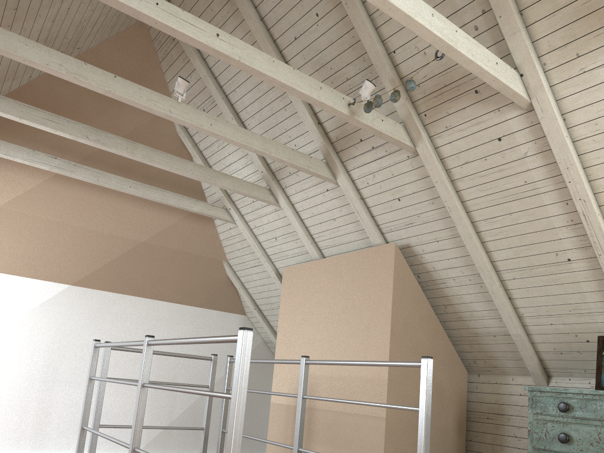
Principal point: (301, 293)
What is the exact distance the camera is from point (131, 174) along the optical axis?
3.79 meters

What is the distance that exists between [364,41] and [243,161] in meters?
1.37

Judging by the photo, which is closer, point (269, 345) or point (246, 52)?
point (246, 52)

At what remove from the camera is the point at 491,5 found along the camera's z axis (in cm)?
197

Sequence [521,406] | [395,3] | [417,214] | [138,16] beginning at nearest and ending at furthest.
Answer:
1. [395,3]
2. [138,16]
3. [417,214]
4. [521,406]

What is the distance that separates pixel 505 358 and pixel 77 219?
3082 millimetres

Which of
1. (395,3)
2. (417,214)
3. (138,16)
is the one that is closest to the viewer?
(395,3)

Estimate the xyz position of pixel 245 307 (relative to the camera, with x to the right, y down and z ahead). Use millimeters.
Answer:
(-526, 128, 4845)

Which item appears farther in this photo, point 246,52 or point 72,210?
point 72,210

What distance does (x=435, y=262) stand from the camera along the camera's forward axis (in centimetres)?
300

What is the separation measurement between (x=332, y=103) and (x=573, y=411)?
1.71 m

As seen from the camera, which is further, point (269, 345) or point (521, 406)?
point (269, 345)

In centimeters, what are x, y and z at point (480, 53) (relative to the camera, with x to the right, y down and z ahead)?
(65, -88, 190)

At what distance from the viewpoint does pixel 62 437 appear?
389 cm

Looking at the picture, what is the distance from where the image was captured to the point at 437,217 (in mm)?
2789

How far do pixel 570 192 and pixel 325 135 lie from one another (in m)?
1.33

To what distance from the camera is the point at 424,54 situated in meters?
2.29

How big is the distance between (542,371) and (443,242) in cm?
93

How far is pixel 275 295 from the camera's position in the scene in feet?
14.3

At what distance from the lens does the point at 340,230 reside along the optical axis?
3.35m

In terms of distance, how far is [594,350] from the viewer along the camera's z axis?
8.74ft

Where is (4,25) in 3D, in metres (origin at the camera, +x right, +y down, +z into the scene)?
(-1.37, -1.24, 2.38)

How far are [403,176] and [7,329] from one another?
9.75ft
